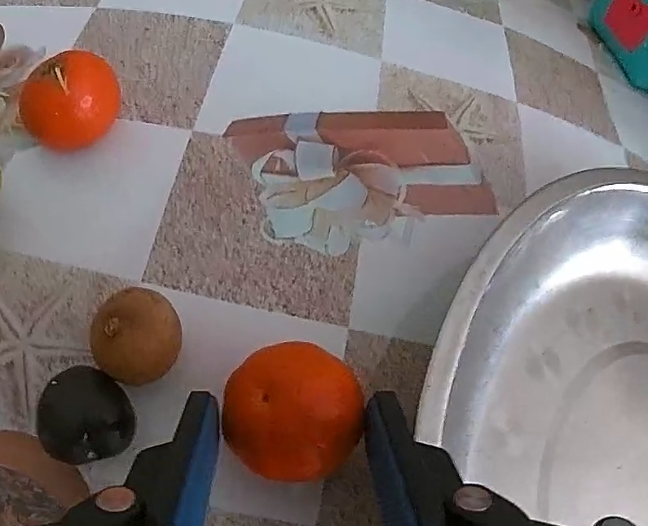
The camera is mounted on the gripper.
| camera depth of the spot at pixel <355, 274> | 16.4 cm |
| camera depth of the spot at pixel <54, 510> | 11.5 cm |
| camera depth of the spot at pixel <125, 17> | 19.4 cm |
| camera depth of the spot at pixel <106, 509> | 7.0 cm |
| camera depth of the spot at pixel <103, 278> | 14.7 cm |
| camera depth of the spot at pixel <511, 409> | 15.4 cm |
